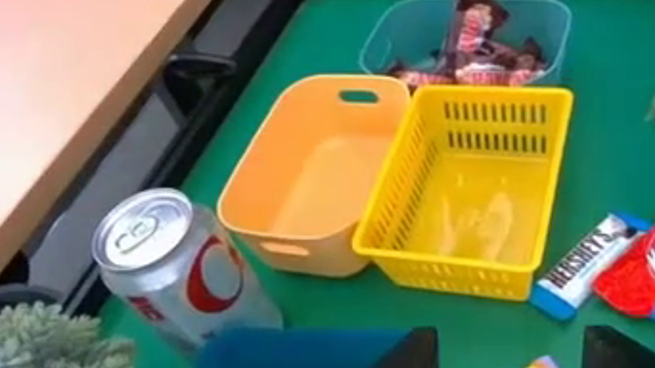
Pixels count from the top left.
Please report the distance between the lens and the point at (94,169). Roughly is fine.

around 60 cm

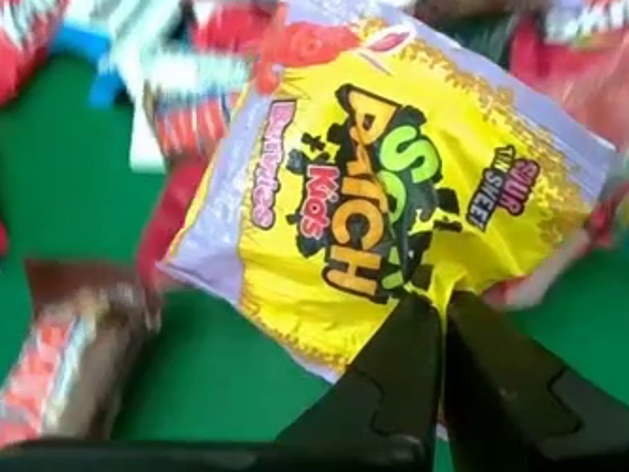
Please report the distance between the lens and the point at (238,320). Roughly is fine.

around 19 cm

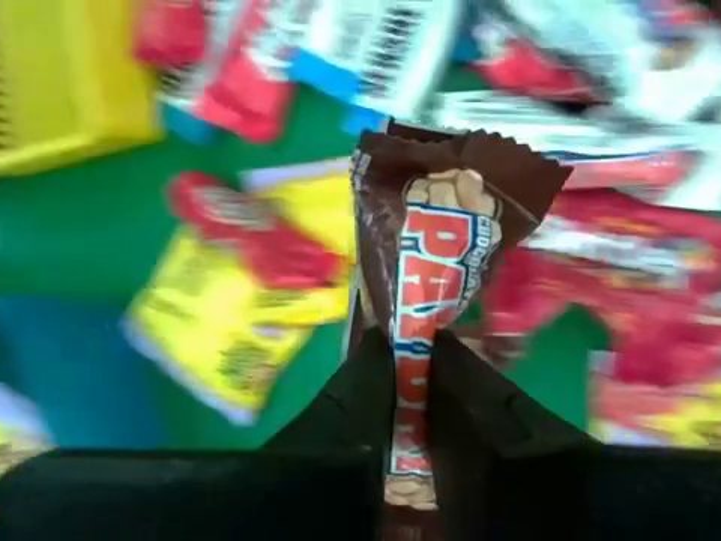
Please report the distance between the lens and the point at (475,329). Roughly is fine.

around 18 cm

